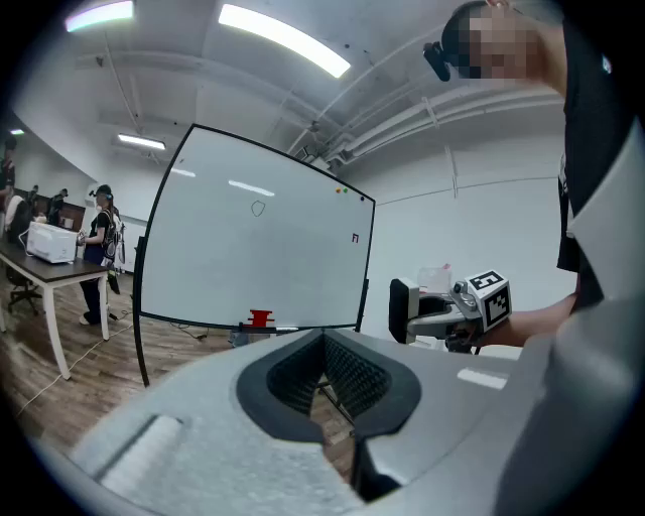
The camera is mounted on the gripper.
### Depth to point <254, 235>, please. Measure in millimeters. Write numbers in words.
six hundred forty-four millimetres

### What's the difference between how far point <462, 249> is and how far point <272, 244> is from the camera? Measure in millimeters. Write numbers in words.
three hundred sixty-seven millimetres

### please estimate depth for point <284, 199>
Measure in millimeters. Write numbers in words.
seven hundred fifteen millimetres

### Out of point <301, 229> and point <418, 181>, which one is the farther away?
point <418, 181>

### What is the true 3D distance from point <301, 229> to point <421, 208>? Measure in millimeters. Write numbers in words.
one thousand three hundred eighty-eight millimetres

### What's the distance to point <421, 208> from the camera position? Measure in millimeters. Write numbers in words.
one thousand four hundred twenty-two millimetres

